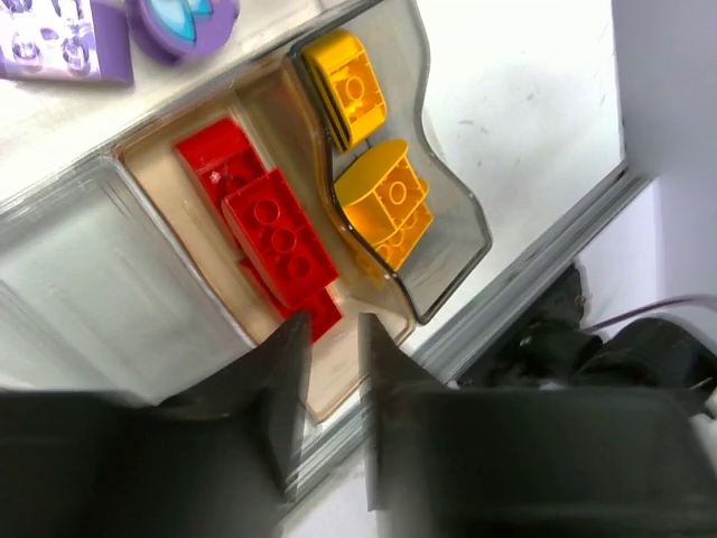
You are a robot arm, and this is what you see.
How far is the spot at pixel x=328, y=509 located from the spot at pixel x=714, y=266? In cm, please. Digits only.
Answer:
56.1
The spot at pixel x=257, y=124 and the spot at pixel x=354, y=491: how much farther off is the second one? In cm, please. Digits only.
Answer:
10.9
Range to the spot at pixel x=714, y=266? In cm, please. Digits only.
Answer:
55.3
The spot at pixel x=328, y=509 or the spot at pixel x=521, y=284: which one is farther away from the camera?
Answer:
spot at pixel x=521, y=284
